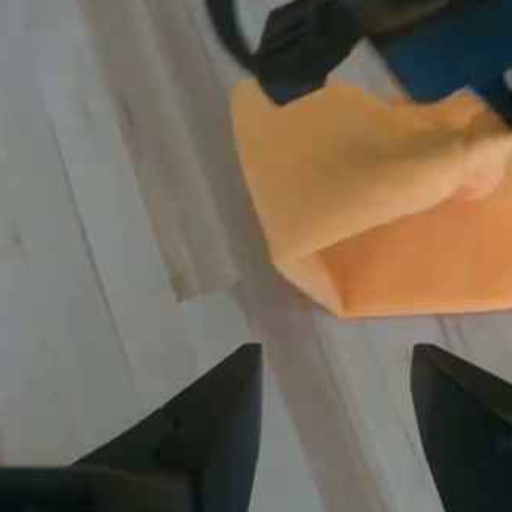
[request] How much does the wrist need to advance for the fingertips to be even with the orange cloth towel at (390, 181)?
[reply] around 16 cm
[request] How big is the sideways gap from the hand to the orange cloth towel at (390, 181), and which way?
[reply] 4 cm to the right
